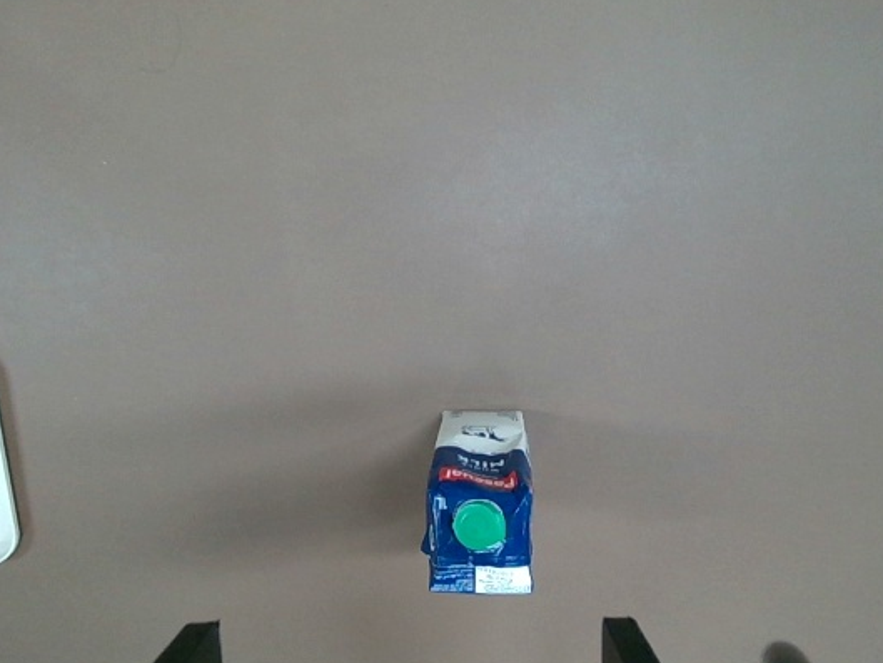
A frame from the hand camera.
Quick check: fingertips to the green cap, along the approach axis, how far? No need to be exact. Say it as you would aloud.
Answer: two hundred fifty-two millimetres
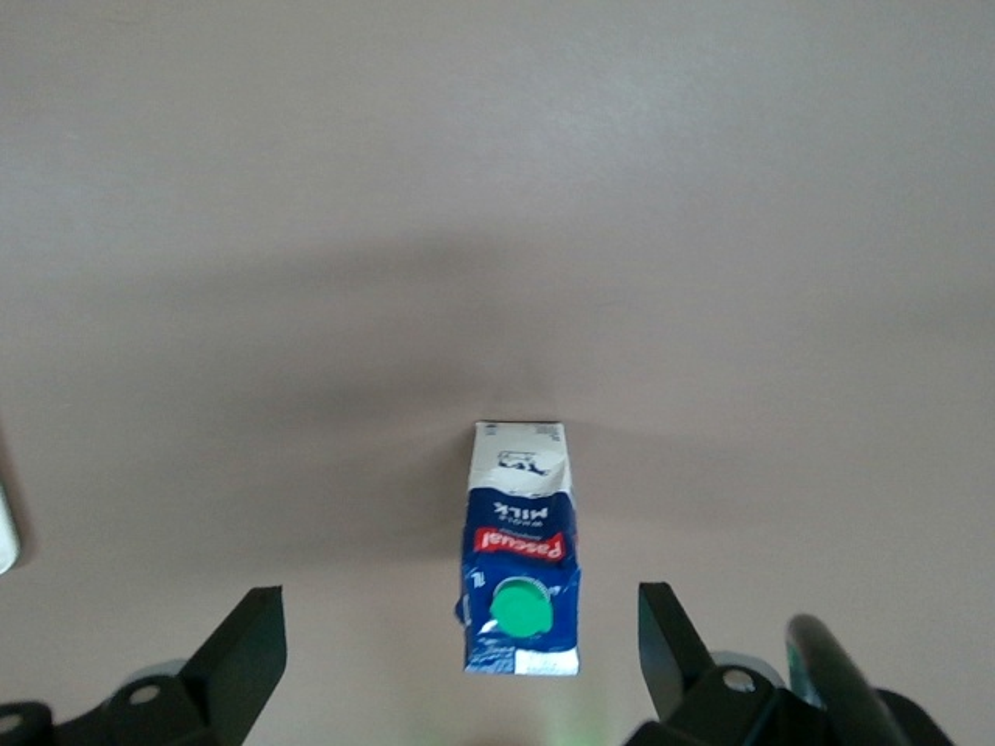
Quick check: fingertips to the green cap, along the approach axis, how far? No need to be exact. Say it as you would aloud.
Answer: one hundred seventy millimetres
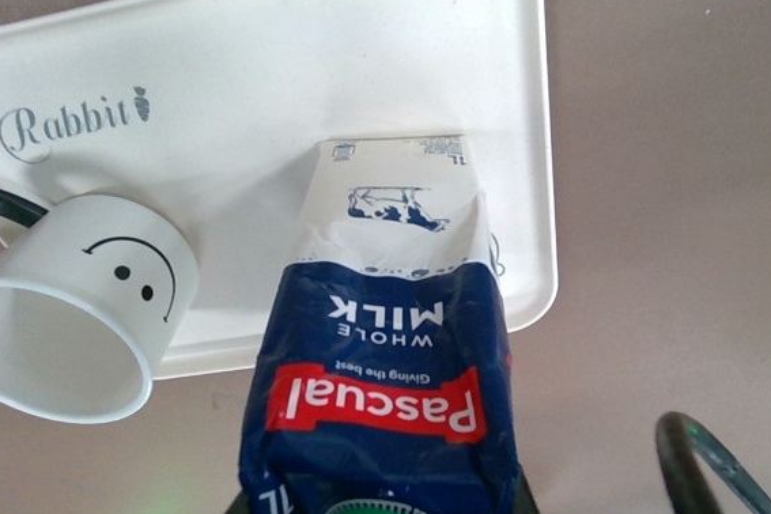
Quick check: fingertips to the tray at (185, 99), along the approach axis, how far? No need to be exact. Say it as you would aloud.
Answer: one hundred four millimetres
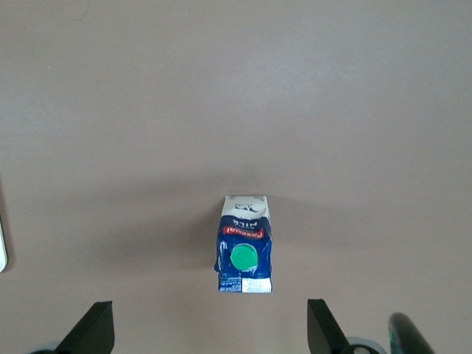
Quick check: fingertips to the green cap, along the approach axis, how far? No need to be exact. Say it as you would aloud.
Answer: two hundred forty-five millimetres
